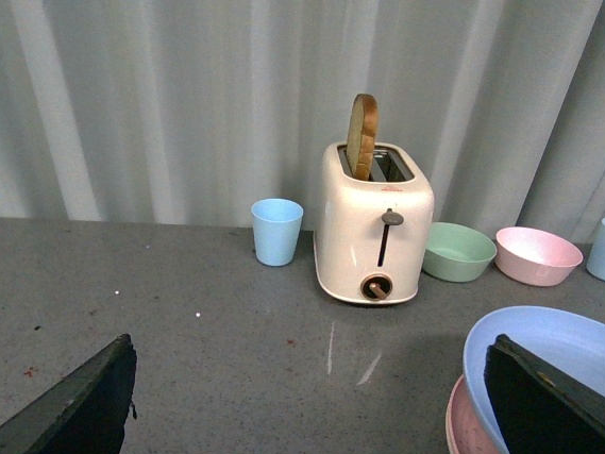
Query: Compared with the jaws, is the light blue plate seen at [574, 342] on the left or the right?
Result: right
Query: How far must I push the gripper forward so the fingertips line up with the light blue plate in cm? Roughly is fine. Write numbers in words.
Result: twenty-three centimetres
